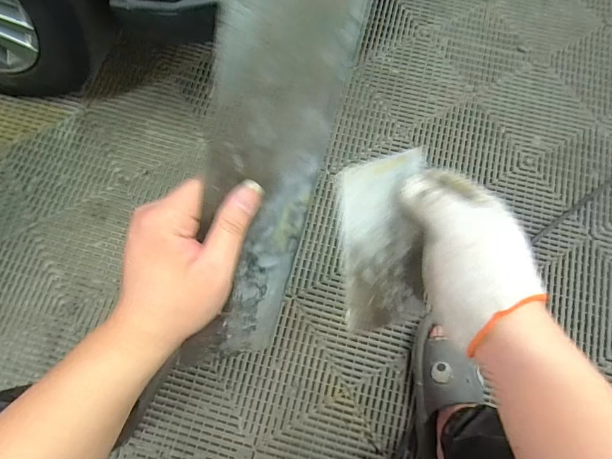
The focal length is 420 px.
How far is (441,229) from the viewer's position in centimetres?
27.5

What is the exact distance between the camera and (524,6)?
937mm

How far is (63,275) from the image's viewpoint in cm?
76.3

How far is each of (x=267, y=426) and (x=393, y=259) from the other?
550 millimetres

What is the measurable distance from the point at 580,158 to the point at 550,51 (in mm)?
241

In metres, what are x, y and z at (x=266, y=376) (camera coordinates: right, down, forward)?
(-0.074, 0.273, 0.768)

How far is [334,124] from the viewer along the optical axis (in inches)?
34.64

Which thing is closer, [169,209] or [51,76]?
[169,209]

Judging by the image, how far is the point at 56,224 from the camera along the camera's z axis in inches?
30.58

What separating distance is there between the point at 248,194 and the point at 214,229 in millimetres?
34

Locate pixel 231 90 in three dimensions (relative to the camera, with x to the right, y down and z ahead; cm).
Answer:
(-4.3, -8.0, 23.7)

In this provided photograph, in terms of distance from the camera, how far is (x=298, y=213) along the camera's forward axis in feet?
1.054

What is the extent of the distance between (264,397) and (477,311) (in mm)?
590

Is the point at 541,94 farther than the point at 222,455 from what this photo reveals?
Yes

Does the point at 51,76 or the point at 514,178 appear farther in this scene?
the point at 514,178

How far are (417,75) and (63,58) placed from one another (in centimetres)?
69.5

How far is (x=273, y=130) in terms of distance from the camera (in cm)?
26.8

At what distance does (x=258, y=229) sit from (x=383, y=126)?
2.133 feet

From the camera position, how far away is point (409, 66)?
3.051ft

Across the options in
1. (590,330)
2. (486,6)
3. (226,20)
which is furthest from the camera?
(486,6)

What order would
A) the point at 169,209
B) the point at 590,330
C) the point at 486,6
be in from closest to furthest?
1. the point at 169,209
2. the point at 590,330
3. the point at 486,6

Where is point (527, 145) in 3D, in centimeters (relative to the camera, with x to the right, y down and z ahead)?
(46.2, -17.4, 88.4)

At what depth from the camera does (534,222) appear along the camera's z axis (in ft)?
2.827
